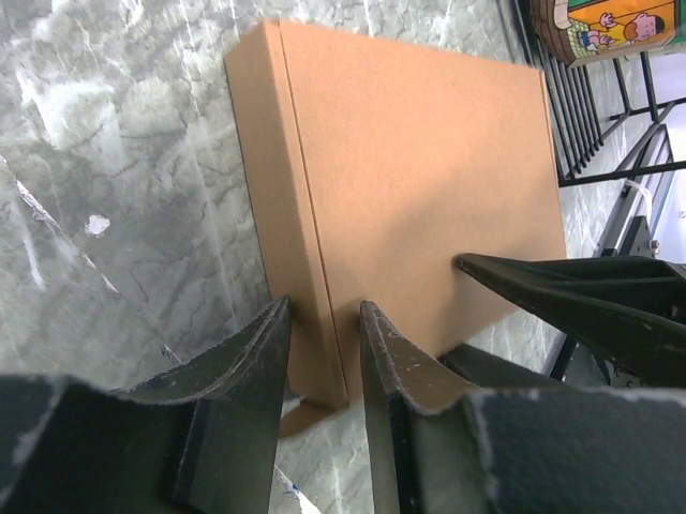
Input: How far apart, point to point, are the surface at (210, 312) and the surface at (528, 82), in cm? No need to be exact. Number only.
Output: 21
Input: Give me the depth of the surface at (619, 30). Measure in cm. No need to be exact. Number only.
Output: 26
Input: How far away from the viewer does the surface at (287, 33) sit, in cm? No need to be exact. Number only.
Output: 13
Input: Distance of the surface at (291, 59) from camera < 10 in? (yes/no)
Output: yes
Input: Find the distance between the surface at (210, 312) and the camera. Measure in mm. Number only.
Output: 147
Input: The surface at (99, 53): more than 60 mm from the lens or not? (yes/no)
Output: yes
